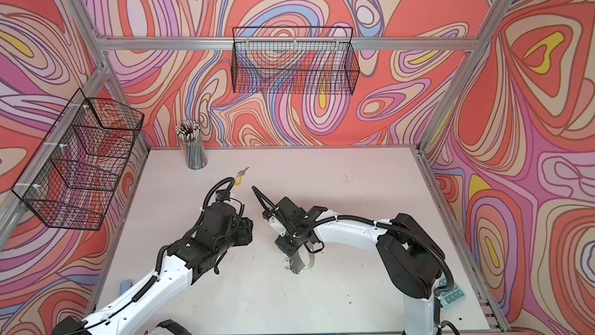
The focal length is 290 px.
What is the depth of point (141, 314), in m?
0.466
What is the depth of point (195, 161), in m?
1.134
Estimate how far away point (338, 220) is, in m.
0.631
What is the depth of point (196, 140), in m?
1.061
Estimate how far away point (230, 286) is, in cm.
87.1
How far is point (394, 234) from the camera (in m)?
0.557
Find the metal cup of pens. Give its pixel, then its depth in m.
(189, 133), 1.036 m
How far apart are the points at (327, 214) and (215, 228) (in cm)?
25.6
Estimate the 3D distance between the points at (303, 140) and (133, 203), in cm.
72.7
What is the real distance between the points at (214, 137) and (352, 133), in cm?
59.2
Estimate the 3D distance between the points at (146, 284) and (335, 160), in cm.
90.3
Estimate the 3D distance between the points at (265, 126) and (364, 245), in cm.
74.8
